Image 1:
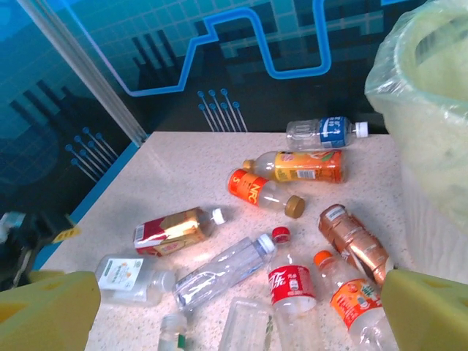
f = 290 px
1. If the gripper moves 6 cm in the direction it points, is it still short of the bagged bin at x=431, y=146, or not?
Yes.
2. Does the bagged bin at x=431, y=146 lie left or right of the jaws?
right
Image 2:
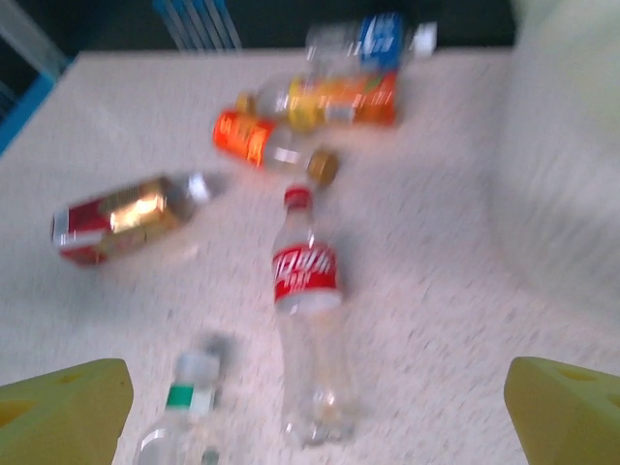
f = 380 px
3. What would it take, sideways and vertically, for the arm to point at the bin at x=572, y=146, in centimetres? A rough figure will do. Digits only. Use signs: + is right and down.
[+13, -3]
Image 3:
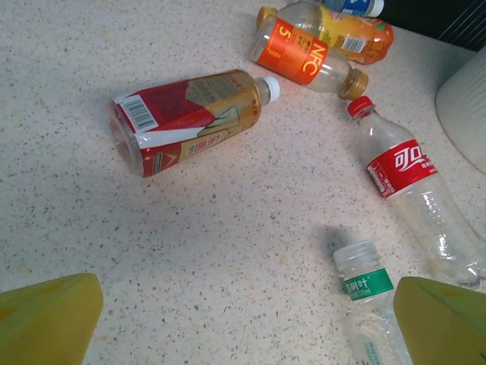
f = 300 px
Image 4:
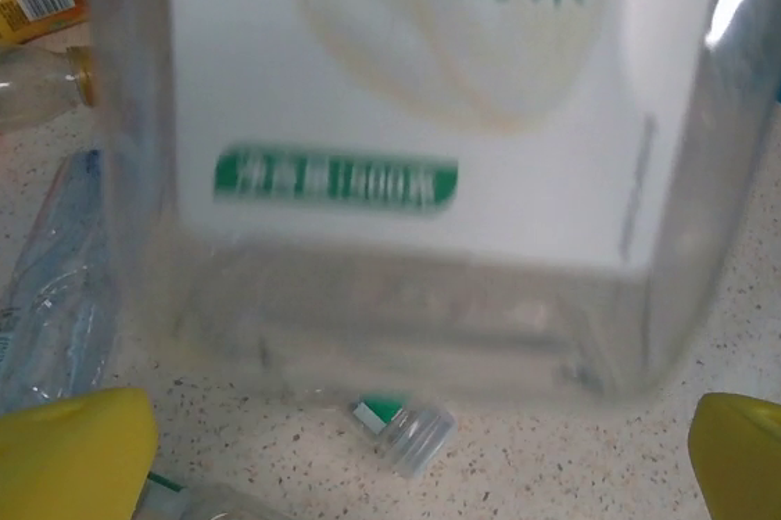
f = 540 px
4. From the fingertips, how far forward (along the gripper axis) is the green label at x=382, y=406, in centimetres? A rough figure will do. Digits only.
13
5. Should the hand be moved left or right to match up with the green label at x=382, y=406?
left
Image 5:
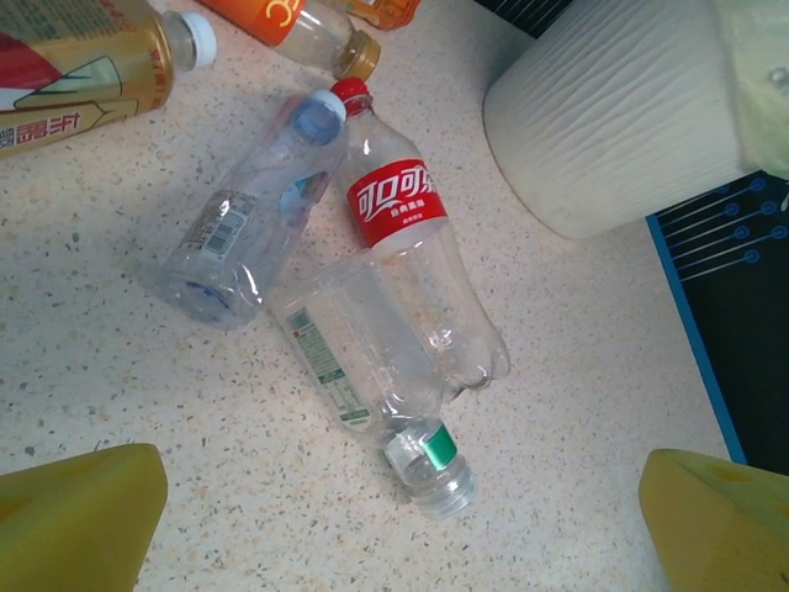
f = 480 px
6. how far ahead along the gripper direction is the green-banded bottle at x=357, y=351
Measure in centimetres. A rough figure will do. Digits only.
15
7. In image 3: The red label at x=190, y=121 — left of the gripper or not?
Yes.
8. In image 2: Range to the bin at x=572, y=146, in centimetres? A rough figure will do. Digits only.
19
